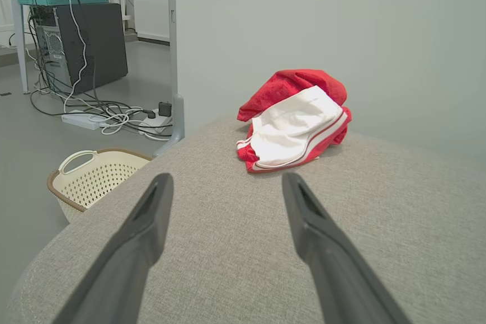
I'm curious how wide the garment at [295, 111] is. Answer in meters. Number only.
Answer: 0.132
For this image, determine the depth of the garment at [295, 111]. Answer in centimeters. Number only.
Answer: 36.6
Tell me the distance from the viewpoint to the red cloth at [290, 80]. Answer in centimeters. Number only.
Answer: 39.2
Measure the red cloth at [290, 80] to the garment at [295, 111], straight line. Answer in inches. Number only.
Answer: 2.2
